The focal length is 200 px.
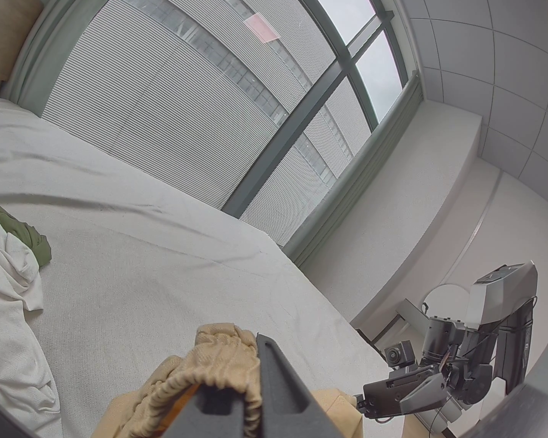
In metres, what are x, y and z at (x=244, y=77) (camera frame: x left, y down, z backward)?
(0.159, -0.914, -1.113)

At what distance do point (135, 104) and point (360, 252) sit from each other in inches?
84.21

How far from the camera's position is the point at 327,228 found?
2.01 metres

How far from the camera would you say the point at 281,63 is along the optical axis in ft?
3.90

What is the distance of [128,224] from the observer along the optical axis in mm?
421

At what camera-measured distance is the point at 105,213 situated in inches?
15.19

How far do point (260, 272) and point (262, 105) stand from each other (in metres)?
1.13

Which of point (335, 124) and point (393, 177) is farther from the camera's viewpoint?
point (393, 177)

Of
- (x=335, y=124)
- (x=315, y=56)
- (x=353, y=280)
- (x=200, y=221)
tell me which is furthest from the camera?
(x=353, y=280)

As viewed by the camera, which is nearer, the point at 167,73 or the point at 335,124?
the point at 167,73

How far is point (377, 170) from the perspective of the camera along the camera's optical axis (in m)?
2.04

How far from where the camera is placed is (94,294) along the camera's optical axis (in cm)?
21.2

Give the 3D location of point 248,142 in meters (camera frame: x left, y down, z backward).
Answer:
(0.175, -0.547, -1.363)

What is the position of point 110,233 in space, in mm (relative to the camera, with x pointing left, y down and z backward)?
(360, 26, -346)

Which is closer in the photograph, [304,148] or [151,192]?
[151,192]

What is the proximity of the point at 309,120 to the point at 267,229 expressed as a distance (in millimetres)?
939

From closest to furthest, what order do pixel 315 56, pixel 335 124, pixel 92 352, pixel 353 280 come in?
pixel 92 352
pixel 315 56
pixel 335 124
pixel 353 280

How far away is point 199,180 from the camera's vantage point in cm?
126.7

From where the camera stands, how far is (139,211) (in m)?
0.51

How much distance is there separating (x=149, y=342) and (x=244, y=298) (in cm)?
32.2

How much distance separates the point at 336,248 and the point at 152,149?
184.6 cm

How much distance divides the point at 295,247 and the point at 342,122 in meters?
1.23

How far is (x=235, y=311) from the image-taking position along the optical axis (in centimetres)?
44.4
